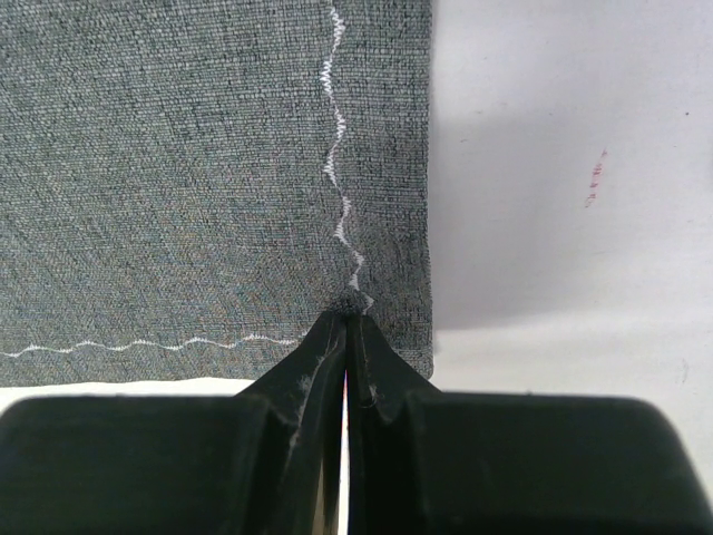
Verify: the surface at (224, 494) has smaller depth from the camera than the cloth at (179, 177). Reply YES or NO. YES
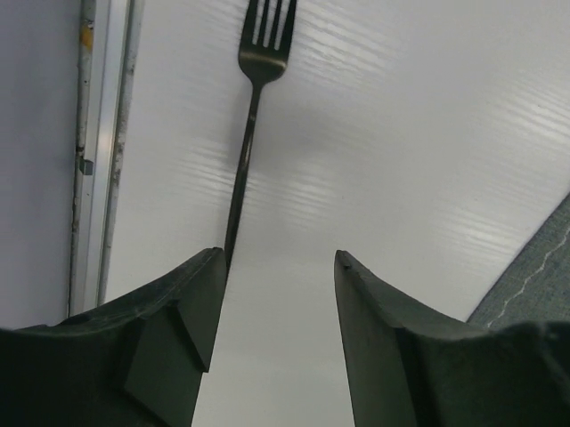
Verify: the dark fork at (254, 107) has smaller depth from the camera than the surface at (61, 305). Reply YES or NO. YES
